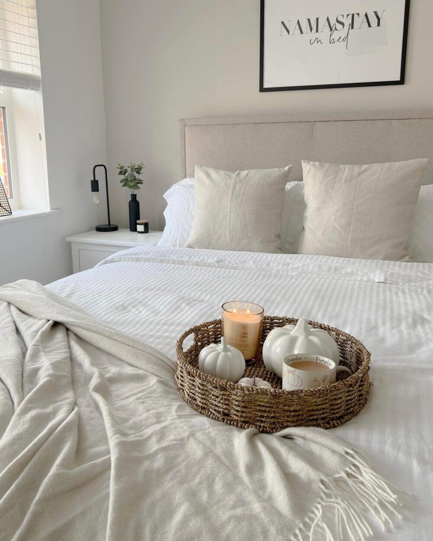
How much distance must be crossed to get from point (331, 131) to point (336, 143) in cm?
7

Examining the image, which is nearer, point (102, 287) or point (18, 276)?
point (102, 287)

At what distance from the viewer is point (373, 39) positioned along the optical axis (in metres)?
2.55

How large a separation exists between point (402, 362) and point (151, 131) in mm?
2478

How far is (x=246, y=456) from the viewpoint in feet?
2.59

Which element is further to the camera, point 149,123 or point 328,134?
point 149,123

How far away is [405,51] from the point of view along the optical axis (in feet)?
8.22

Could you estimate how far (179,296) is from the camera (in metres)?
1.65

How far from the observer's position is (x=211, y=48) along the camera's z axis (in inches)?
115

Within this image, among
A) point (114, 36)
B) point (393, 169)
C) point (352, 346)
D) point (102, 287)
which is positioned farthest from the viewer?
point (114, 36)

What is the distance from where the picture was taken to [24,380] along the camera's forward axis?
1016 mm

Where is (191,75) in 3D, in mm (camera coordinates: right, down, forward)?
(-152, -1191, 3004)

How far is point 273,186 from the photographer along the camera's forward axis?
2.32 metres

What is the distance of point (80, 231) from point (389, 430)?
2678mm

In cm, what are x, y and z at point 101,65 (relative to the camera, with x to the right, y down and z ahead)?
(-76, -135, 323)

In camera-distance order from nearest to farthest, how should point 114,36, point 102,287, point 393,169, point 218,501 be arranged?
1. point 218,501
2. point 102,287
3. point 393,169
4. point 114,36

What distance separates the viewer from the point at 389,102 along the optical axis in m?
2.59

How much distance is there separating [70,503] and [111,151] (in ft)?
9.59

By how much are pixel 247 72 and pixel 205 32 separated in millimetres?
360

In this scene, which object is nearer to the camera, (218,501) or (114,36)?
(218,501)

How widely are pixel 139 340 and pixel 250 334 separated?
0.31 meters

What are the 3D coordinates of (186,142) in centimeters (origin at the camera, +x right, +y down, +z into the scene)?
(-18, -77, 297)

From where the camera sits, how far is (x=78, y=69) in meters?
3.04
